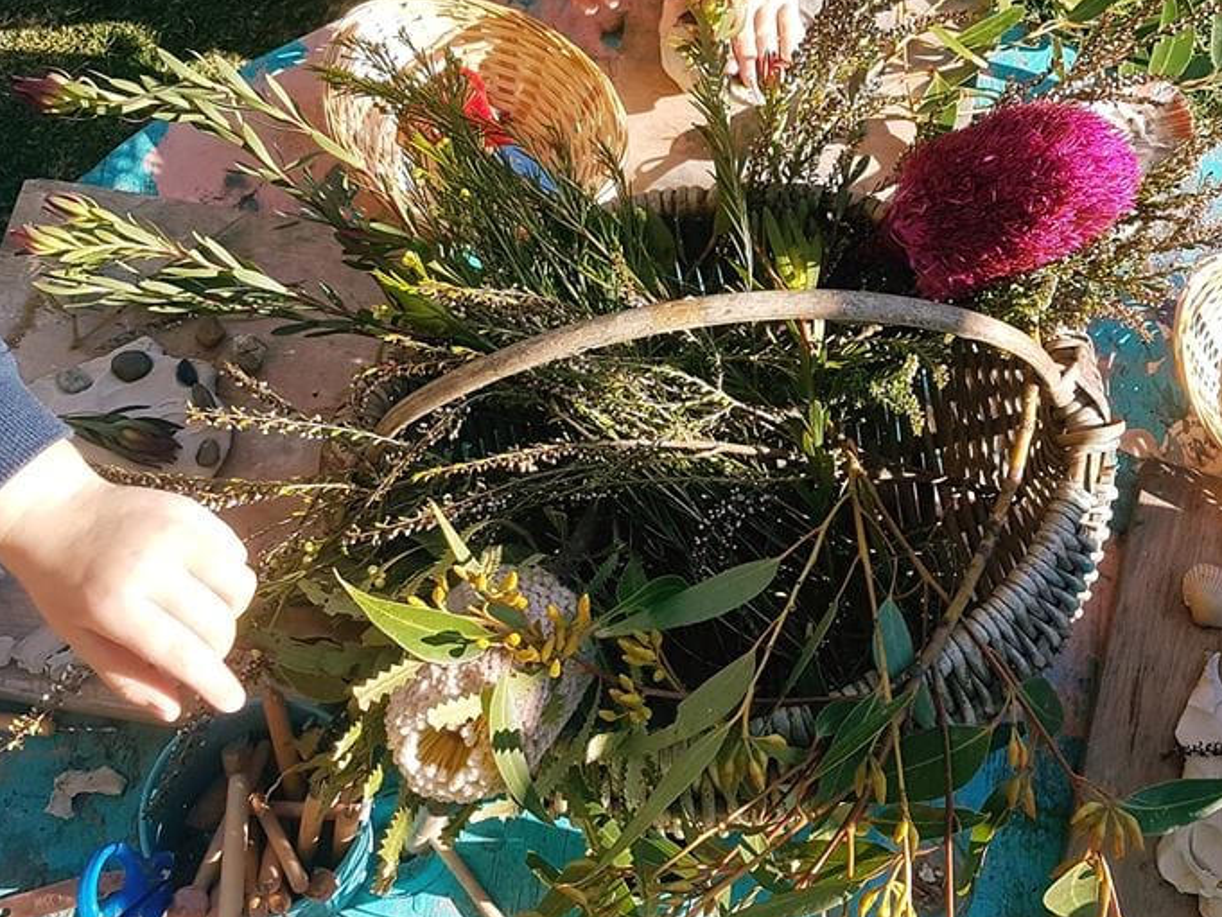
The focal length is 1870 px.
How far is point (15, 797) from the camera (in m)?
1.085
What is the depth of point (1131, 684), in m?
1.085
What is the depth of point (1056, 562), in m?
0.926
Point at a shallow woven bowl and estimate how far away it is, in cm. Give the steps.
Pixel: (510, 78)
Endpoints: (331, 45), (625, 117)
Apparent size = √((625 − 331)² + (117 − 45)²) = 303 px
Physical size ≈ 18.5 cm
Depth = focal length × physical size / apparent size = 1870 × 18.5 / 303 = 114.2 cm
